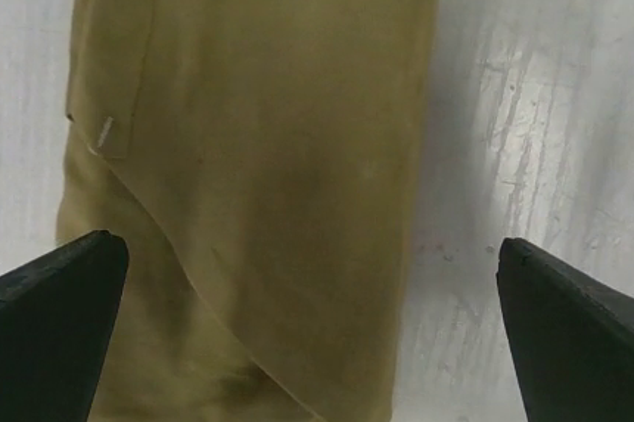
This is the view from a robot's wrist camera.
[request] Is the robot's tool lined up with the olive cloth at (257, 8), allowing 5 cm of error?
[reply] Yep
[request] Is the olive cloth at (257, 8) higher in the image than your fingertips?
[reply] Yep
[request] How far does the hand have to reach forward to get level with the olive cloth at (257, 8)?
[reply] 1.9 in
